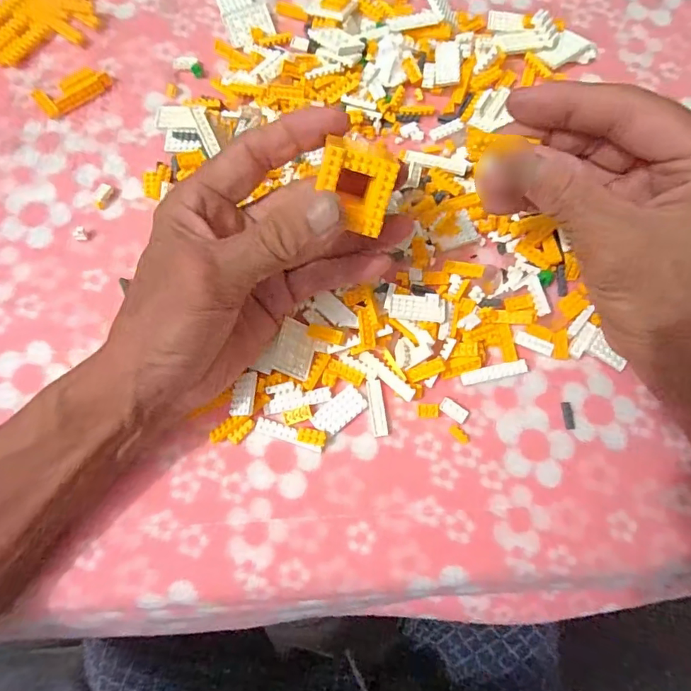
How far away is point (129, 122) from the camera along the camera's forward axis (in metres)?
0.321

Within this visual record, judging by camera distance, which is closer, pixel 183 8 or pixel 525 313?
pixel 525 313

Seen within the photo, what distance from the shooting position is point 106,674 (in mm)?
399

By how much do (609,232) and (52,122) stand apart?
34.3cm

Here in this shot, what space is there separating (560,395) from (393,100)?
220 millimetres

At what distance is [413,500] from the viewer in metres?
0.265

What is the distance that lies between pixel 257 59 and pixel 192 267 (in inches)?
8.24

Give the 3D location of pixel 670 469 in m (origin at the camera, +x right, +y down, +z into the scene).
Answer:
(0.187, 0.072, 0.274)

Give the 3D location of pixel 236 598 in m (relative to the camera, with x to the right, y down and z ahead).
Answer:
(-0.059, 0.136, 0.256)

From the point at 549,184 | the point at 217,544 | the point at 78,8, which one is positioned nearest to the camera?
the point at 549,184

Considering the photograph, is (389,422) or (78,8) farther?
(78,8)

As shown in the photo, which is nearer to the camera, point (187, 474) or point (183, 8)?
point (187, 474)

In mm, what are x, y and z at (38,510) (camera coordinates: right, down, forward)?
(-138, 74, 214)

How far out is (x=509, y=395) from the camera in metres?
0.281

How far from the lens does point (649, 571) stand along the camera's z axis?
26.9cm

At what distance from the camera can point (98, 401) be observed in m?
0.204

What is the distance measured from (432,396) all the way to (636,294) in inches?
4.73

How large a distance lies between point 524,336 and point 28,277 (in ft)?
1.002

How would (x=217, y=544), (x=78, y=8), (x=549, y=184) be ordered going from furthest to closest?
(x=78, y=8) > (x=217, y=544) > (x=549, y=184)

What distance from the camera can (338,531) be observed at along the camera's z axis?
0.852ft

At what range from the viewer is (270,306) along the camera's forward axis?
25.2 cm

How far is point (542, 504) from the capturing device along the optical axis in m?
0.266

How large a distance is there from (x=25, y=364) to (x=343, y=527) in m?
0.209
